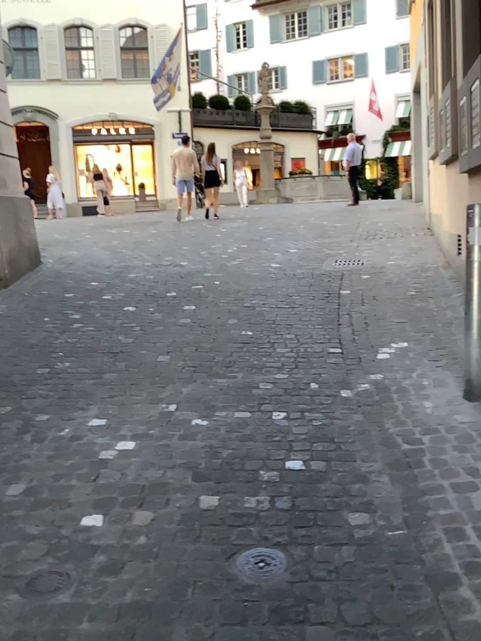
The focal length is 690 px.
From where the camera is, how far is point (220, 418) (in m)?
3.75

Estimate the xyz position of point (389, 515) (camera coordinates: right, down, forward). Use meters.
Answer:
(0.58, 0.76, 2.75)

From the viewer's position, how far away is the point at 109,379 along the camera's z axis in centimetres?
441

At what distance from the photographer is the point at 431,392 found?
3944 millimetres

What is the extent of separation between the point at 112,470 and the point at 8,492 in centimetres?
46

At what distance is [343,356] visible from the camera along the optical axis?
184 inches

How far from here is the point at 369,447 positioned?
3.33 metres

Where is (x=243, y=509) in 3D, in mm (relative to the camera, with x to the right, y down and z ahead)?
(10, 762, 2849)

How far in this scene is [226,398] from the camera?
403cm

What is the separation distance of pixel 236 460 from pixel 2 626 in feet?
4.29

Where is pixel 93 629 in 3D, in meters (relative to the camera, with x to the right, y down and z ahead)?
(-0.45, 0.95, 2.19)

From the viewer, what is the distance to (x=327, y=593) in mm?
2309

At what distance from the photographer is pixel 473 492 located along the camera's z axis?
2.86 m

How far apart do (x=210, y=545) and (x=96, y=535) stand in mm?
448

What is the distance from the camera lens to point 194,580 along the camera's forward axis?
7.89 feet
